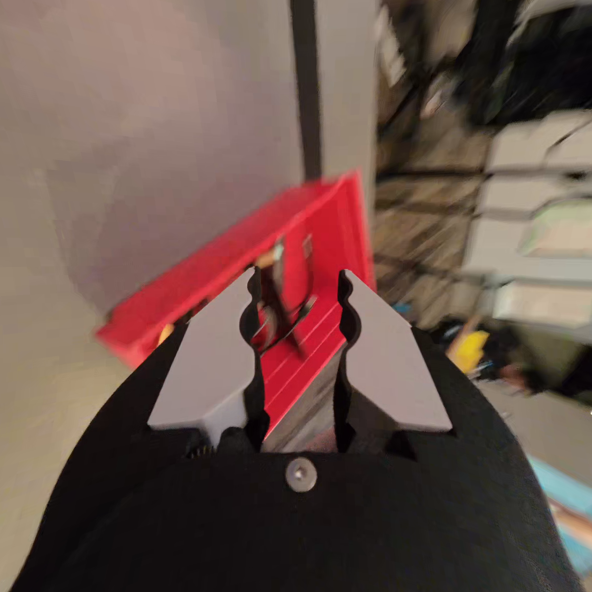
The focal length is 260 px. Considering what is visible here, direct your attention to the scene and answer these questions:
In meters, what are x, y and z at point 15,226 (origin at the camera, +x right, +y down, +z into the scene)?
(-0.207, -0.051, 0.195)

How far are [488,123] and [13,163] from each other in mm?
1948

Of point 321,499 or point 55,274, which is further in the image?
point 55,274

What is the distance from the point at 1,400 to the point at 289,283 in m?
0.323

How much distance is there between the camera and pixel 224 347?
8.3 cm

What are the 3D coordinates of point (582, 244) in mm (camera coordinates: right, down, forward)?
(1125, -202, 994)

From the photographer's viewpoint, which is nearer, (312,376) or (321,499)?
(321,499)

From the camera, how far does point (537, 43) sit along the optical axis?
1272 mm

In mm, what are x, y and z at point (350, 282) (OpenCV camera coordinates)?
(25, -6, 118)

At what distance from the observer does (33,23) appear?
0.175 meters

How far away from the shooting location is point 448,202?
115.60 inches

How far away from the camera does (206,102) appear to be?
0.259m

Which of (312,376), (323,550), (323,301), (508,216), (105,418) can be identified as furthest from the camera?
(508,216)

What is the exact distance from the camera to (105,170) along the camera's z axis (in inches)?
8.71

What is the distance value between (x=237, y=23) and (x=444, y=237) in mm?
3554

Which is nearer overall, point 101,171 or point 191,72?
point 101,171

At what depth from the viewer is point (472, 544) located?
4.1 cm

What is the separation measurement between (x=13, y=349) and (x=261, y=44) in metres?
0.372

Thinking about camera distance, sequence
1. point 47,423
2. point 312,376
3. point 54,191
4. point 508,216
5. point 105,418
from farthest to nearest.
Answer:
point 508,216 → point 312,376 → point 47,423 → point 54,191 → point 105,418

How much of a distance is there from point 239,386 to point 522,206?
4.630 metres

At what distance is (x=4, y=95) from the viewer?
0.175 meters

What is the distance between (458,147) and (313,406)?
9.684 feet

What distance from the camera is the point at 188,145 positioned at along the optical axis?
260 mm
